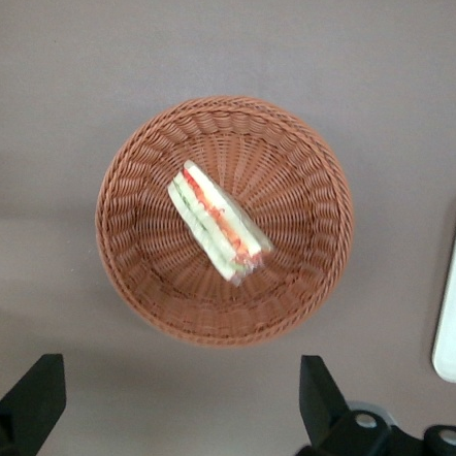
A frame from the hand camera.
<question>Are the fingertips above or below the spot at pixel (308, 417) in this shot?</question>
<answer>above</answer>
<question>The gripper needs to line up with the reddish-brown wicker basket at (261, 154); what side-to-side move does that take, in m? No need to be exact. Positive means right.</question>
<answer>0.07</answer>
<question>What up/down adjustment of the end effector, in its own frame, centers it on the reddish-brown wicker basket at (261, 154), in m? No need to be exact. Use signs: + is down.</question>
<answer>-0.09</answer>
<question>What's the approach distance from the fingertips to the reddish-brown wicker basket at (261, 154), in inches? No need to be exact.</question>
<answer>13</answer>
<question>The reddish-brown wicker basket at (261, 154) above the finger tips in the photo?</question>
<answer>yes</answer>
